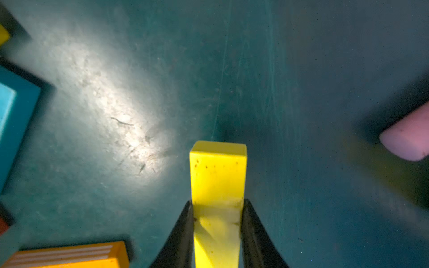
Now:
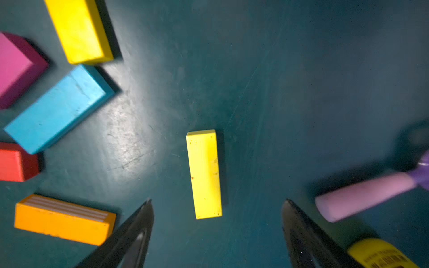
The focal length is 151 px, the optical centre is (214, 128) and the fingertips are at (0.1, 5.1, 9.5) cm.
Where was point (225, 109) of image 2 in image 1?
[210, 53]
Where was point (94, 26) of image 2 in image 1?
out of view
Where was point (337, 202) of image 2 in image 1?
[420, 129]
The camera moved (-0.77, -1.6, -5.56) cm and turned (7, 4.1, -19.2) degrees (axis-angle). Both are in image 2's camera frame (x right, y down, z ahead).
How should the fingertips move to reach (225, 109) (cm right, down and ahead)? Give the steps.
Match in image 1: (210, 53)
Lens distortion: small
Without the rotation = (210, 53) rotated by (-7, -4.1, 19.2) degrees = (221, 75)
Parallax in y = 75 - 109 = -34 px
Pixels from centre = 75 - 128 = -53 px
Depth = (focal length * move down - pixels from centre * move ahead) / parallax = (151 * (-1.6) - (-53) * (-5.56)) / (-34) = (-241.6 - 294.68) / (-34) = -536.28 / (-34) = 15.8 cm
Right of the camera = (x - centre x) * depth / focal length = (225 - 214) * 15.8 / 151 = 1.2 cm
Down from the camera = (y - centre y) * depth / focal length = (109 - 128) * 15.8 / 151 = -2.0 cm
From the fingertips = (right, down, depth) - fingertips = (1.2, -2.0, 15.8) - (0.1, 5.1, 9.5) = (1.1, -7.1, 6.3) cm
Between the fingers? no
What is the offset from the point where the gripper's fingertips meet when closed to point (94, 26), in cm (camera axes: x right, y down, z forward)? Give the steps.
Match in image 1: out of view, so can't triangulate
Depth by eye ~ 12.6 cm
Right of the camera ~ -10.0 cm
Down from the camera ~ -8.0 cm
From the fingertips = (right, down, depth) - fingertips = (-10.0, -8.0, 12.6) - (0.1, 5.1, 9.5) = (-10.1, -13.1, 3.1) cm
Between the fingers? no
